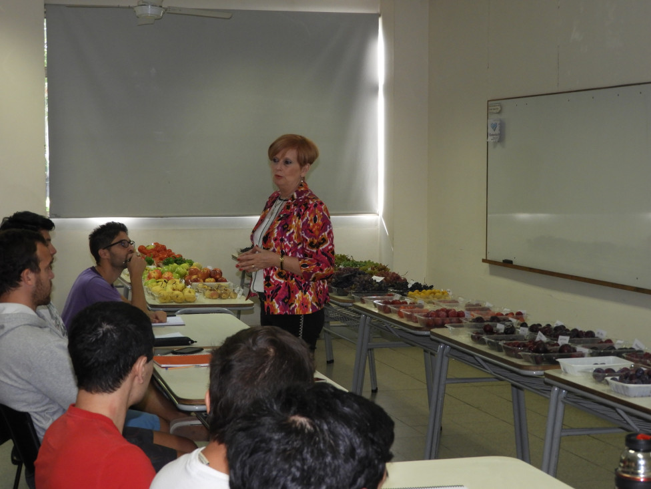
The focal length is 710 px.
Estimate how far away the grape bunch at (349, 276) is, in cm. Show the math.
Edges: (332, 276), (370, 276)
Real size ≈ 28.8 cm
Size in pixels = 370 - 332 = 38 px
Distance = focal length * real size / size in pixels = 710 * 28.8 / 38 = 538.1 cm
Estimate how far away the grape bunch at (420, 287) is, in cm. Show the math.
Edges: (408, 287), (433, 286)
Real size ≈ 17.5 cm
Size in pixels = sqrt((433 - 408)^2 + (287 - 286)^2) = 25 px
Distance = focal length * real size / size in pixels = 710 * 17.5 / 25 = 497.0 cm
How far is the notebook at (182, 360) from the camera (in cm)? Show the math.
Edges: (154, 361), (210, 360)
Real size ≈ 23.1 cm
Size in pixels = sqrt((210 - 154)^2 + (361 - 360)^2) = 56 px
Distance = focal length * real size / size in pixels = 710 * 23.1 / 56 = 292.9 cm
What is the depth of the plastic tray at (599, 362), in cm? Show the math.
Edges: (560, 367), (633, 363)
Real size ≈ 28.6 cm
Size in pixels = sqrt((633 - 560)^2 + (367 - 363)^2) = 73 px
Distance = focal length * real size / size in pixels = 710 * 28.6 / 73 = 278.2 cm
